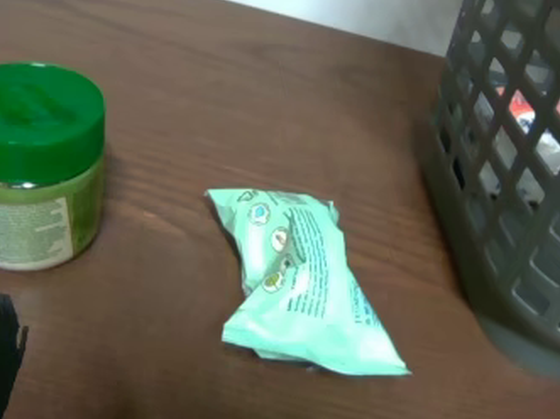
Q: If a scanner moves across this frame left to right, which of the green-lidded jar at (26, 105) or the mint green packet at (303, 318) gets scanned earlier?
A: the green-lidded jar
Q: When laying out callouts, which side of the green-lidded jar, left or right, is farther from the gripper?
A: left
